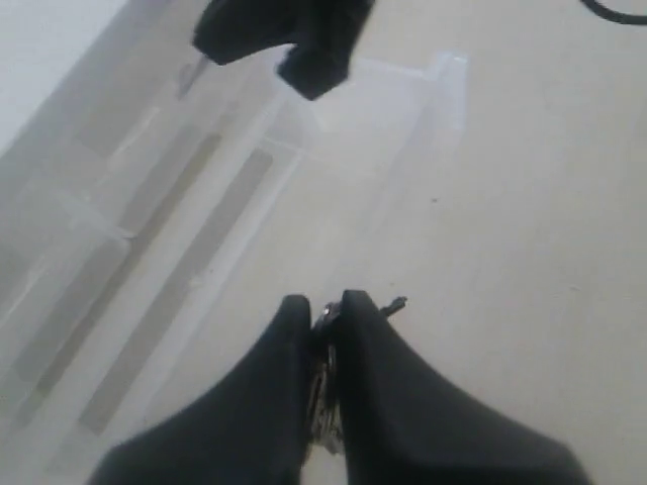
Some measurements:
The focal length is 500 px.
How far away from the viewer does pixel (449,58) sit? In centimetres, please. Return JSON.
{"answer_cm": 44.3}
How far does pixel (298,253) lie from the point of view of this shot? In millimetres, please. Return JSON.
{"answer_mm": 411}
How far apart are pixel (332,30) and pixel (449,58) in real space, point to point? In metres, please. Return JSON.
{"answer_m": 0.281}
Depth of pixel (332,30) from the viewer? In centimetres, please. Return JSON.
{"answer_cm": 19.3}
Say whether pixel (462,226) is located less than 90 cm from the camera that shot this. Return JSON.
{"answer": true}
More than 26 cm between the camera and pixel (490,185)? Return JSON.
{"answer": true}
